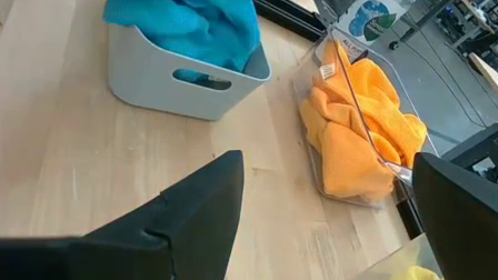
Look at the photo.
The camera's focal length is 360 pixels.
Tell me the along-axis distance from the gripper's tips to the grey basket at pixel column 178, row 76. Measure in centimeters. Digits only.
Answer:
20.6
Left or right: which way must the jaws travel to line up with the grey basket at pixel column 178, row 76?
Answer:
left
